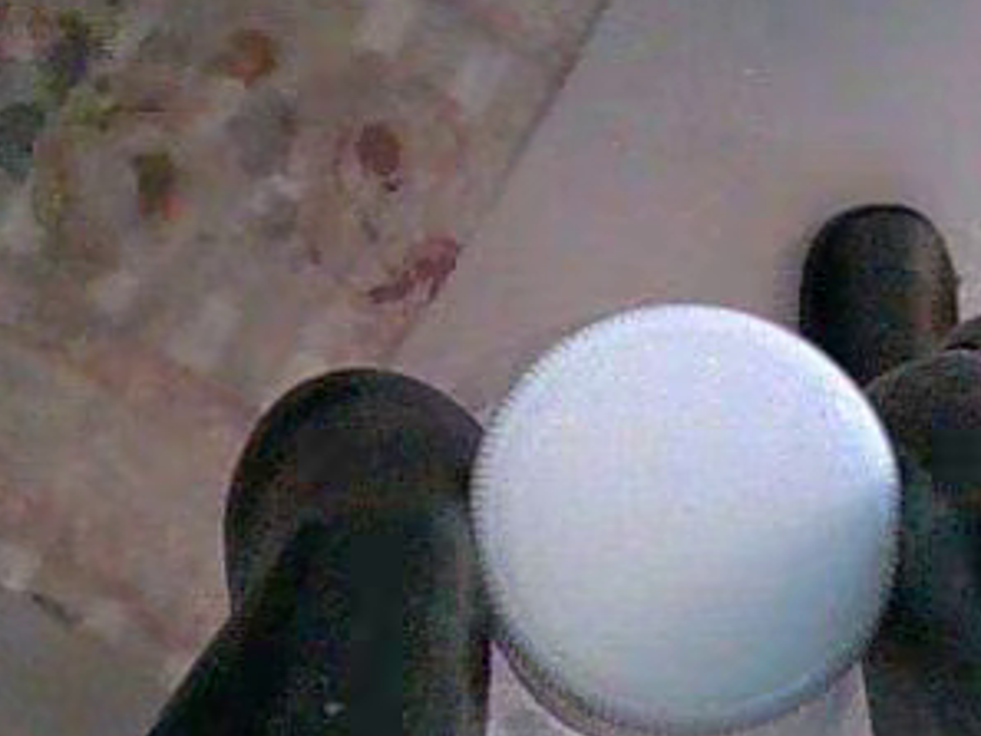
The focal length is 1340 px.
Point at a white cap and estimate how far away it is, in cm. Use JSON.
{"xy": [682, 476], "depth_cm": 8.5}
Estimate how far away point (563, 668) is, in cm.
8.3
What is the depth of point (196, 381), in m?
0.669
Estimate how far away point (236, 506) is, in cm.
9.8
